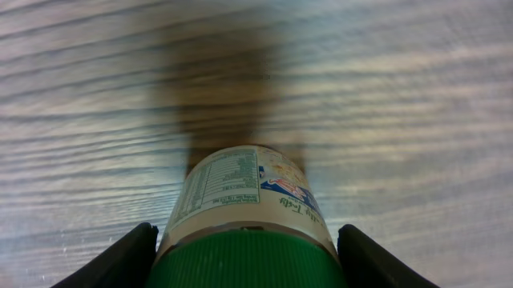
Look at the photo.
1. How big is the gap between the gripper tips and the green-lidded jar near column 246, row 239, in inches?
1.0 in
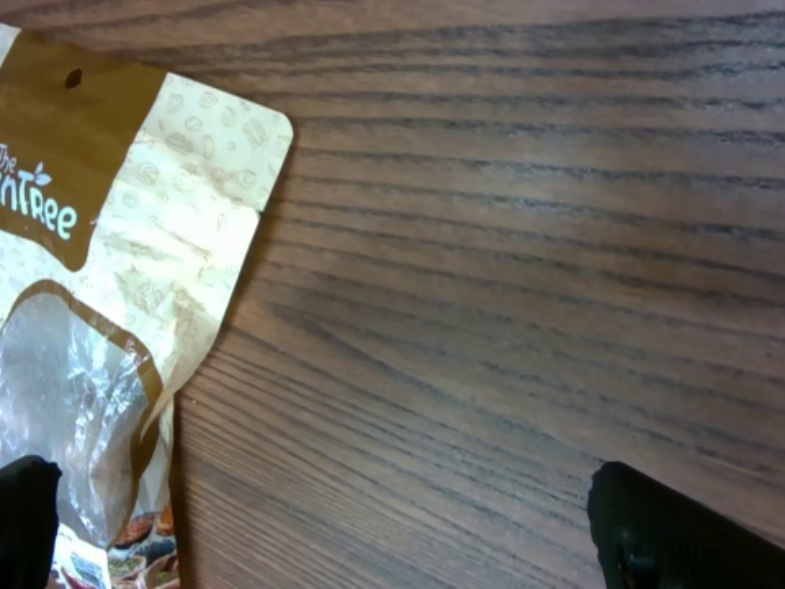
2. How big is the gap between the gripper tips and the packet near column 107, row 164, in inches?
4.6 in
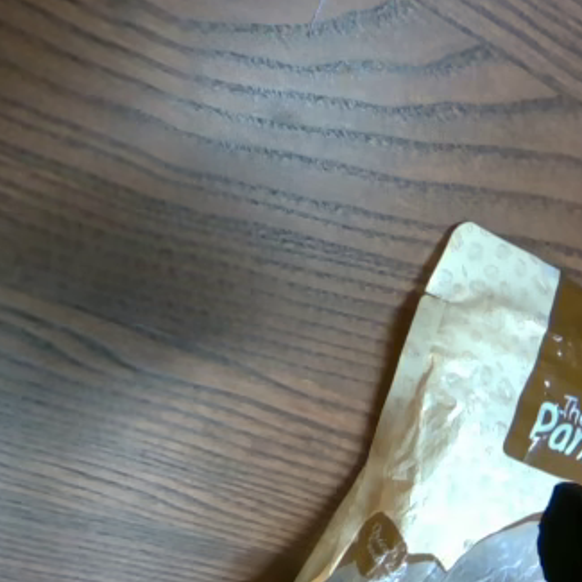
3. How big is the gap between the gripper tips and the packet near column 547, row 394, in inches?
5.6 in
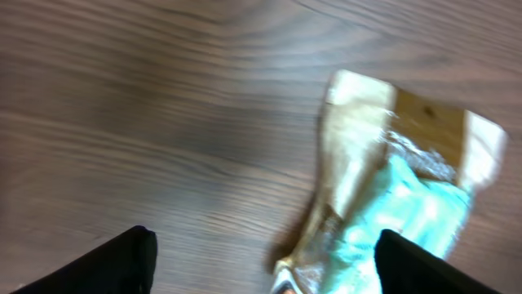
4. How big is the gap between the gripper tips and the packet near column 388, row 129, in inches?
6.1 in
